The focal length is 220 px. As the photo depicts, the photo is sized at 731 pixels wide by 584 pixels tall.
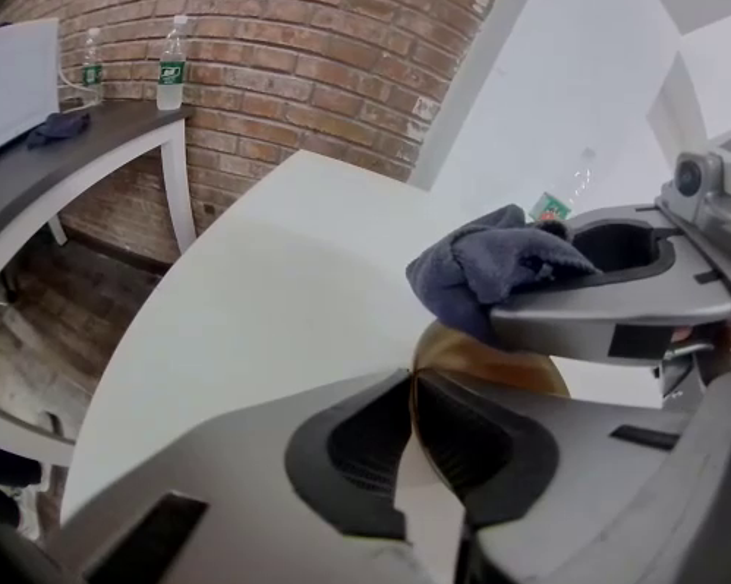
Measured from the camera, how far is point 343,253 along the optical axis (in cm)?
20.1

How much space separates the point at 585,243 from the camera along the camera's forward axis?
8.6 cm

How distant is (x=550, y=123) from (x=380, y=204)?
1.200 ft

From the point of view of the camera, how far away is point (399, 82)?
1.176 feet

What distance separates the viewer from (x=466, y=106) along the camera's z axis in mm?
280

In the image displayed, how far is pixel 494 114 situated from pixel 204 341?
0.47 meters

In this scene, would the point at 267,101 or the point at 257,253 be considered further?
the point at 267,101

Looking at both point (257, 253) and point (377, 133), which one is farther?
point (377, 133)

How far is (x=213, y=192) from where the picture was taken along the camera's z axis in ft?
1.87

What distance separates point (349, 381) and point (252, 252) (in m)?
0.12

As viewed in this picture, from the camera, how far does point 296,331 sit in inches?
5.61

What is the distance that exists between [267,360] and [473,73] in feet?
1.72

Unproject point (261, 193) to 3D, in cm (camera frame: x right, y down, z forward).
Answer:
(-11.6, -10.4, 22.0)

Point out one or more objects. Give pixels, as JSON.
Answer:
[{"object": "bowl", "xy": [485, 365]}]

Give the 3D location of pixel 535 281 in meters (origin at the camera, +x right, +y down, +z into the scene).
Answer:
(0.069, -0.002, 0.075)

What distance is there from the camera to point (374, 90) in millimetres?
375

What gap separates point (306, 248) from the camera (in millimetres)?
191

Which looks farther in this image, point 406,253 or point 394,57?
point 394,57
